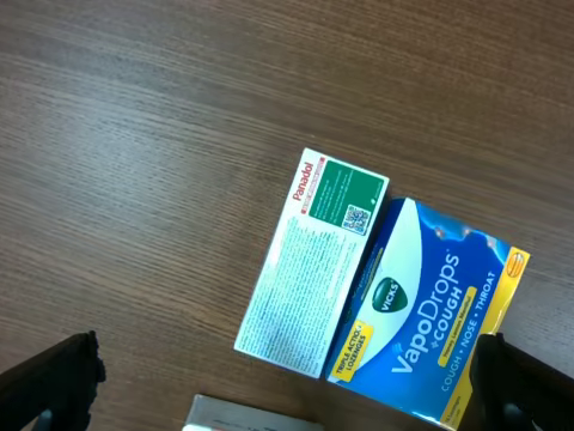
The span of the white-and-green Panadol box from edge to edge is 5.0 cm.
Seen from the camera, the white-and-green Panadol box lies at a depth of 21.6 cm.
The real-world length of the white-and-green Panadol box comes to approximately 11.8 cm.
